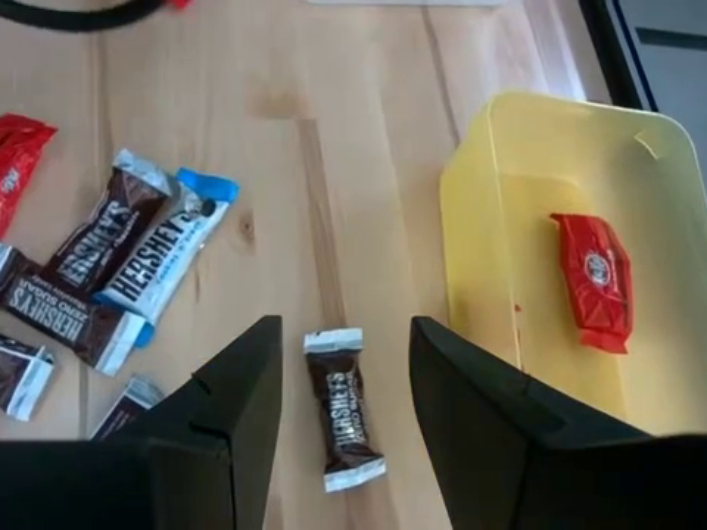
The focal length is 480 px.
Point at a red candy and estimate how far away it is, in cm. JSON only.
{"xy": [597, 265], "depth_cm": 27.5}
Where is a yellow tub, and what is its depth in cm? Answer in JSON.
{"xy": [554, 155], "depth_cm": 29.0}
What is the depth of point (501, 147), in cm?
28.3
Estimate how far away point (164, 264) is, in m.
0.229
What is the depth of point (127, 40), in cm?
27.5
